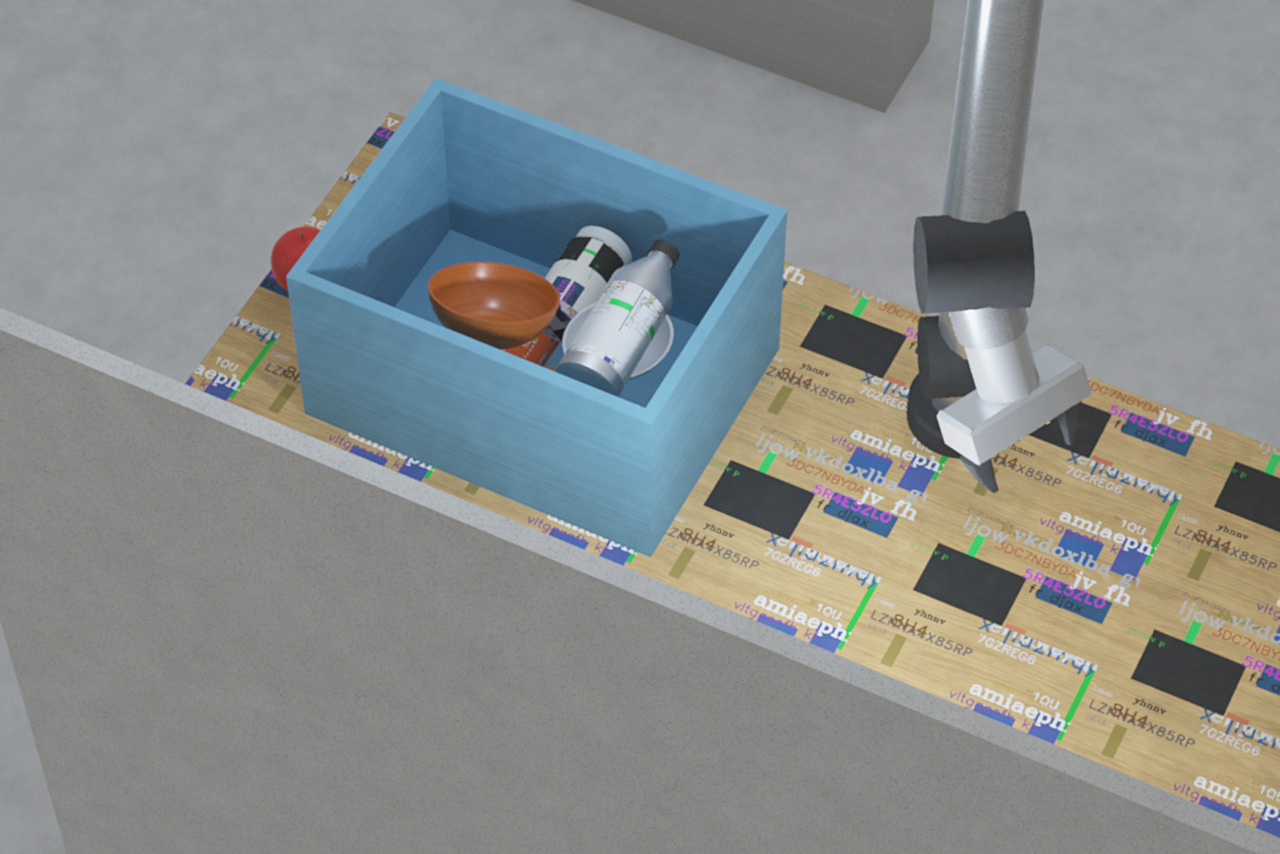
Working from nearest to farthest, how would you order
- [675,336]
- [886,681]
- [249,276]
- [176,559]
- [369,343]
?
[886,681], [176,559], [369,343], [675,336], [249,276]

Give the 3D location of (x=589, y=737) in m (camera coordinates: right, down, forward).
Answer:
(-0.044, 0.269, 2.729)

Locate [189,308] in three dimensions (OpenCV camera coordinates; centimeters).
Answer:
(-62.9, -16.6, 440.6)

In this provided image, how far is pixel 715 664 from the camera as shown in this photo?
8.339ft

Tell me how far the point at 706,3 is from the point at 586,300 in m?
1.53

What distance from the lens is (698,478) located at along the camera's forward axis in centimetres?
320.4

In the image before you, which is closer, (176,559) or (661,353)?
(176,559)

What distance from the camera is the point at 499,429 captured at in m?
3.10

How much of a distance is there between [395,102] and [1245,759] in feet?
6.72

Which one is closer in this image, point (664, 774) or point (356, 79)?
point (664, 774)

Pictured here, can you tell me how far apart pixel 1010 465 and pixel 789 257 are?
1.29 meters

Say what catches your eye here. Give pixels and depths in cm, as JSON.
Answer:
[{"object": "jar", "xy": [584, 273], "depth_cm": 320.7}]

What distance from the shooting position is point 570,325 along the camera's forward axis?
10.425 ft

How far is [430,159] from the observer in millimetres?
3279

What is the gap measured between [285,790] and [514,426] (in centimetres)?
42.2

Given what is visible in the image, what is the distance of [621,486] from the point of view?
3.08 meters

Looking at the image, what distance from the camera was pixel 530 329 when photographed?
311.3cm

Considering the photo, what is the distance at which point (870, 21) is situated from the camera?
4.50m
